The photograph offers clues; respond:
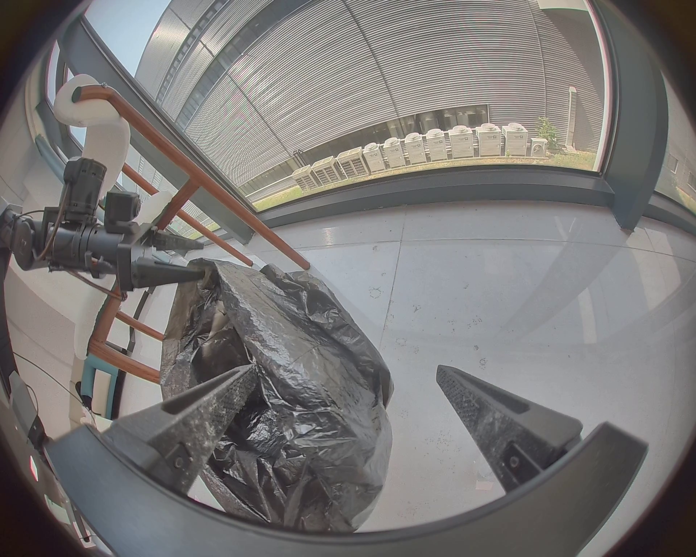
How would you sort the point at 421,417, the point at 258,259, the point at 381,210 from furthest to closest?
the point at 258,259
the point at 381,210
the point at 421,417

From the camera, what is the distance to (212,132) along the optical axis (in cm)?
53.1

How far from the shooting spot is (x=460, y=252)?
0.388m

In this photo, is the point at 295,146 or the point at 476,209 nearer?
the point at 476,209

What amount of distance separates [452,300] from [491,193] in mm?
323

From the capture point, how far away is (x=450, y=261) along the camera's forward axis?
38.9 cm

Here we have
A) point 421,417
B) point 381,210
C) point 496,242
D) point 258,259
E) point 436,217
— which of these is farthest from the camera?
point 258,259

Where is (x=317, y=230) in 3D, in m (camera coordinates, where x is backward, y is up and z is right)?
(-0.669, 0.178, -0.107)

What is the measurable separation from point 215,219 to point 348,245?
69.4 cm

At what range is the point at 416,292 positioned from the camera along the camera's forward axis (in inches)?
15.46

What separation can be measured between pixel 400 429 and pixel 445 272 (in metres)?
0.325

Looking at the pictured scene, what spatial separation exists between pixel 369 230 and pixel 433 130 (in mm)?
342

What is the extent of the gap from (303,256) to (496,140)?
0.683m

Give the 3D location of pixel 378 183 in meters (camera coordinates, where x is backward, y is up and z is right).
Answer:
(-0.571, 0.313, 0.103)

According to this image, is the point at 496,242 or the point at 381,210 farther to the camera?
the point at 381,210

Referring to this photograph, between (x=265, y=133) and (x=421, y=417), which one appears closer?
(x=421, y=417)

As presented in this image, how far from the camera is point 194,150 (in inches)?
23.13

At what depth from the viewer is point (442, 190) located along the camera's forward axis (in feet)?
1.473

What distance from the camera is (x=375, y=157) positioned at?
531mm

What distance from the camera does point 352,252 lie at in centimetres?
53.4

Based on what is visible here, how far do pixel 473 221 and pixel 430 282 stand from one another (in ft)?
0.683

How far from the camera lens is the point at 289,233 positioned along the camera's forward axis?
751mm

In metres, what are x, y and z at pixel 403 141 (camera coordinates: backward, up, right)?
(-0.458, 0.399, 0.163)
